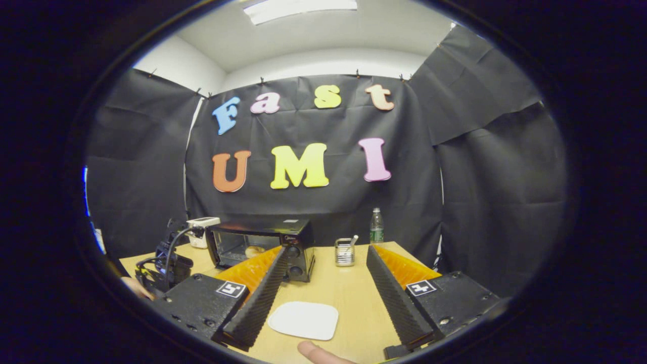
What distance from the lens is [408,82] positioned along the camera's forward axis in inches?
40.79

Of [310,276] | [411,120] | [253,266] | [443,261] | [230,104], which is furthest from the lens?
[230,104]

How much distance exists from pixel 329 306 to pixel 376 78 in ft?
5.54

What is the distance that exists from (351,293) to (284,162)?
0.89m

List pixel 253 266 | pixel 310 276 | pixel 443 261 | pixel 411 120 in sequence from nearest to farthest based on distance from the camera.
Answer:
pixel 253 266, pixel 310 276, pixel 443 261, pixel 411 120

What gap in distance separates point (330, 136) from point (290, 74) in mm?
956

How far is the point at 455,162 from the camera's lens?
27.12 inches

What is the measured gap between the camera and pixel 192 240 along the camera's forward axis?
0.62 m

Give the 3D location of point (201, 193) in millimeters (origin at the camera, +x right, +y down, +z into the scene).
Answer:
(-930, 70, 970)

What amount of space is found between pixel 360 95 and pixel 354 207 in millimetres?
964

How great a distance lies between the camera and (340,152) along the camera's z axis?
3.294 feet

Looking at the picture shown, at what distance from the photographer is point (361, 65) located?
3.802 ft

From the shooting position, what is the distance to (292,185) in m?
0.98

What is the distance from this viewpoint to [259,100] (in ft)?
3.58

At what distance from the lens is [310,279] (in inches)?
18.08

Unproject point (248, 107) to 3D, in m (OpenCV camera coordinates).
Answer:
(-0.620, -0.722, 1.087)

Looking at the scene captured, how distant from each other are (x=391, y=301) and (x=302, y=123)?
115.0cm

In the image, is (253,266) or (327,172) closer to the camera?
(253,266)

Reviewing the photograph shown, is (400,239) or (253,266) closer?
(253,266)

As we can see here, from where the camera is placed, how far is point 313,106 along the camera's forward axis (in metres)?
1.07

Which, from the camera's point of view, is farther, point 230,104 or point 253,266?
point 230,104

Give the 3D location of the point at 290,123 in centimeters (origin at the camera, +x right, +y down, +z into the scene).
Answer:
(-23.7, -49.3, 104.9)

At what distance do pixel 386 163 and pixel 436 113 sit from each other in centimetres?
55.6
